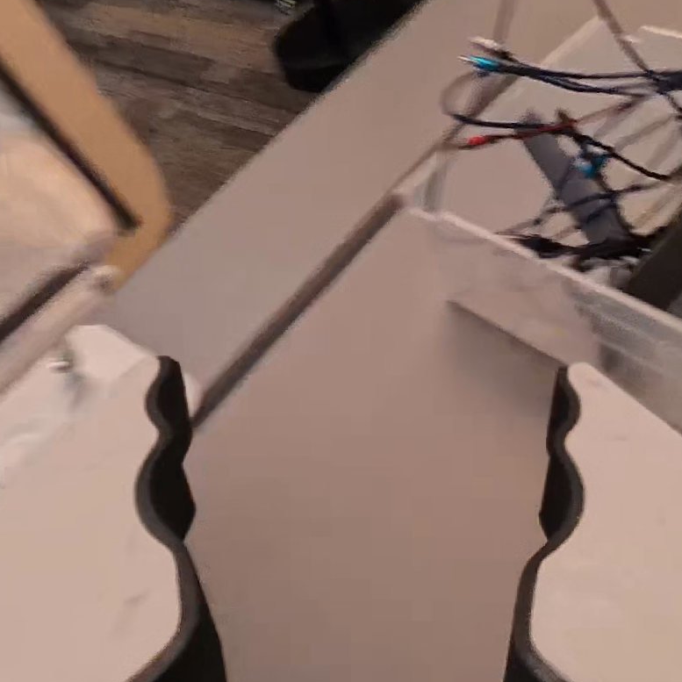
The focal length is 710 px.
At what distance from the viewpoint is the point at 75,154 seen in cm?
41.5

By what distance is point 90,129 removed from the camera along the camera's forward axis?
420 mm

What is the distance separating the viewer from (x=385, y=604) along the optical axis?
1.271 ft

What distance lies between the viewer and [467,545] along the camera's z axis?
0.398 meters

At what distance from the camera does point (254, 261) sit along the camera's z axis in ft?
2.012

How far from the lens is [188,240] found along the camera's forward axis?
2.144 feet

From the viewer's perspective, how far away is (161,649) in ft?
0.230

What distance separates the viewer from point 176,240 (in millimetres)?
660

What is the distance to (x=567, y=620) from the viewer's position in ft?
0.235
